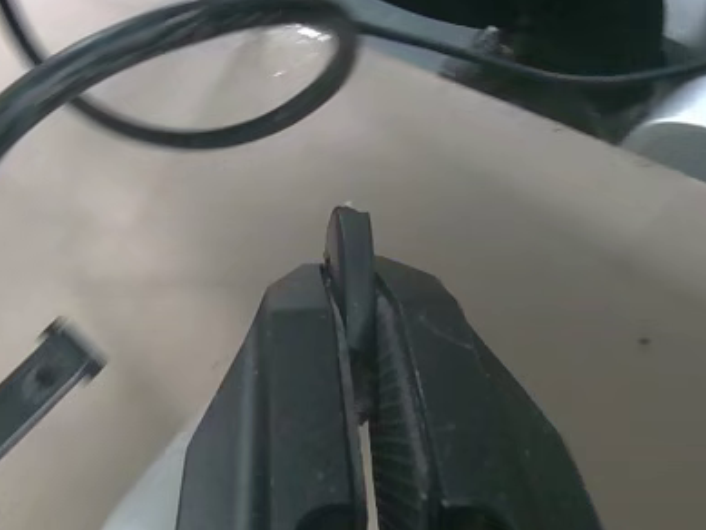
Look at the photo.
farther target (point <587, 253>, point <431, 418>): point <587, 253>
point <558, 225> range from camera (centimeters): 20
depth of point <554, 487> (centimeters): 6
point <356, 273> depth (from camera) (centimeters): 9
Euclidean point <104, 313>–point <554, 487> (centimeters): 21
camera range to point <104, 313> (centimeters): 25
